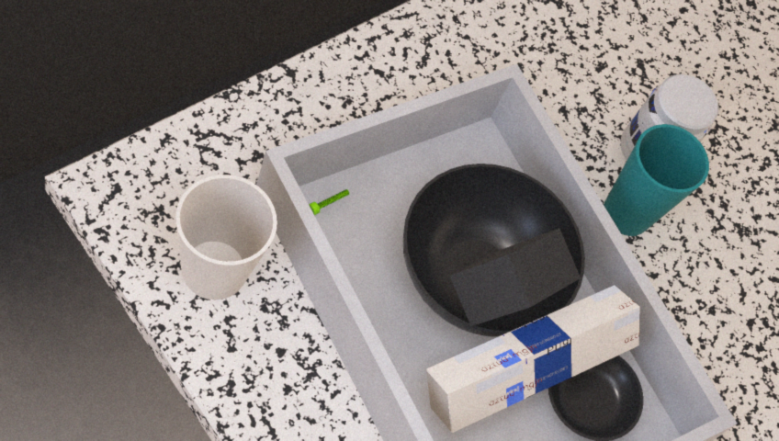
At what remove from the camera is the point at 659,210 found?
3.983ft

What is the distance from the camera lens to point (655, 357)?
1.18m

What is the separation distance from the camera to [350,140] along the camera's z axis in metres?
1.18

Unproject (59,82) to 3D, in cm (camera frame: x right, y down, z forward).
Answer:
(-44.5, -18.6, 179.9)

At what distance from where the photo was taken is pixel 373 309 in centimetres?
117.8

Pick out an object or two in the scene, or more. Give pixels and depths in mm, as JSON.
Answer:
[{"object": "bowl", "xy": [479, 229], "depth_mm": 1231}]

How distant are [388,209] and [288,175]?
0.413ft

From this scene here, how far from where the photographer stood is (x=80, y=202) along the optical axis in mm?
1166

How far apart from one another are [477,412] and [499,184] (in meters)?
0.23

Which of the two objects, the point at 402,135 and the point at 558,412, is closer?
the point at 558,412

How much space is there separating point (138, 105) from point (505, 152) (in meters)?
0.87

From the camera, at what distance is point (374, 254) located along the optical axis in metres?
1.20

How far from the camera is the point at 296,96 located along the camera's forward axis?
1.26 metres

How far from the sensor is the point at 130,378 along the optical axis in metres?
1.85

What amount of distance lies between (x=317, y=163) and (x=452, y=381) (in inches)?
9.52

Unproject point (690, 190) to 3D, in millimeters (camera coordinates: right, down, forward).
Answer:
(265, -26, 1177)

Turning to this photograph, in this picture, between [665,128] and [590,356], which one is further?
[665,128]

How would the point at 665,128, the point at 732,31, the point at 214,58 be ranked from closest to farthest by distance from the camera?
1. the point at 665,128
2. the point at 732,31
3. the point at 214,58
